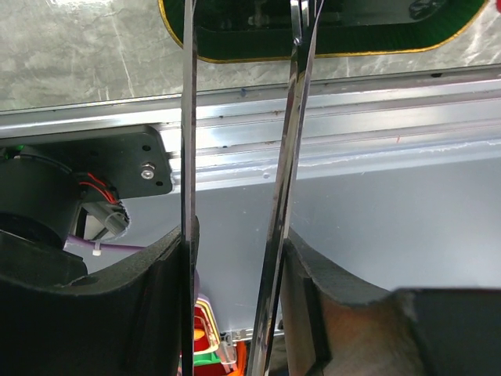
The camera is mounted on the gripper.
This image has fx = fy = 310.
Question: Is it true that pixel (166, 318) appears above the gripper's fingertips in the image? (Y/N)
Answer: N

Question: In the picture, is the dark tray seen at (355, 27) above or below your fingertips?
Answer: above

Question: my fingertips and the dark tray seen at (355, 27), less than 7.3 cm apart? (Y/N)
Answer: N

